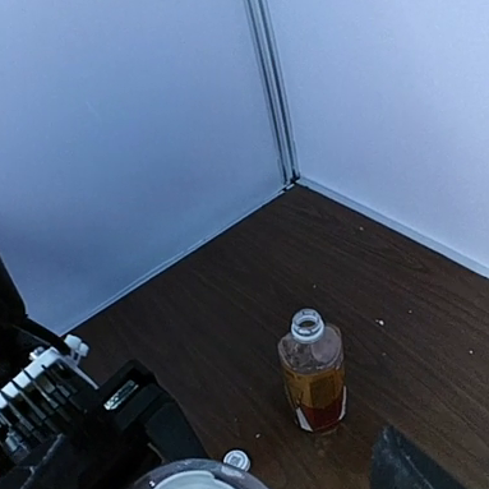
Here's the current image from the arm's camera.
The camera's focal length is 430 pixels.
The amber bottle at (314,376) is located 33.7 cm from the end effector's fingertips.
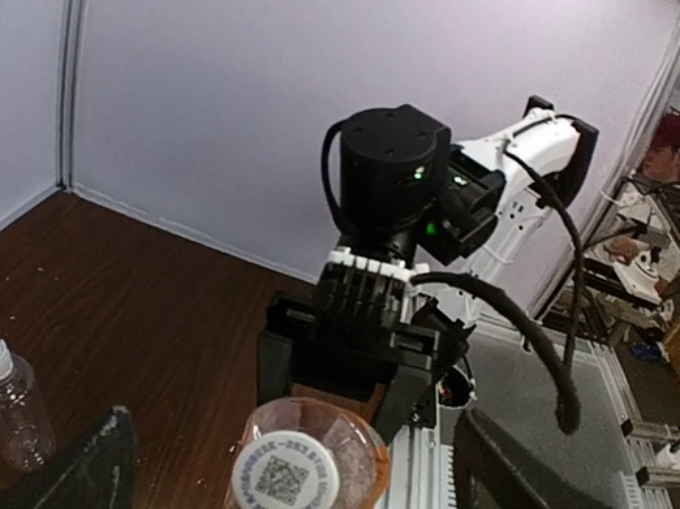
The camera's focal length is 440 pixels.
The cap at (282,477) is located 2.3 cm from the end effector's fingertips.
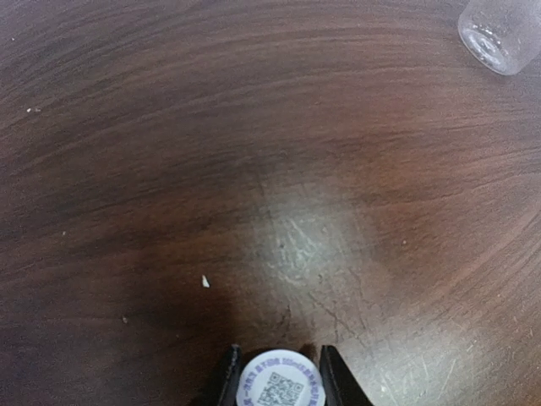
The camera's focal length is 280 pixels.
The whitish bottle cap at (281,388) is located 1.3 cm from the end effector's fingertips.
